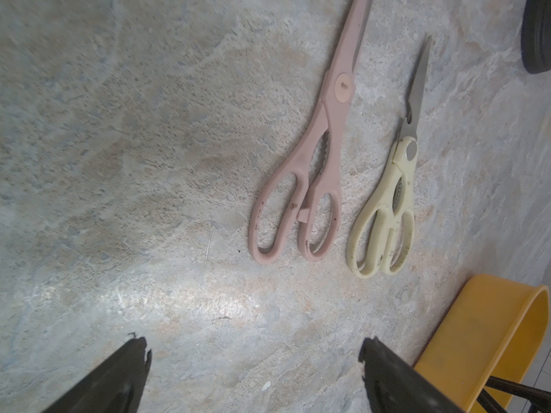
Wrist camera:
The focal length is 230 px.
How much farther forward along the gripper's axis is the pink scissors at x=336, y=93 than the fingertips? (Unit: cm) About 10.9 centimeters
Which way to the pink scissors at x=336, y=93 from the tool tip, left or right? Right
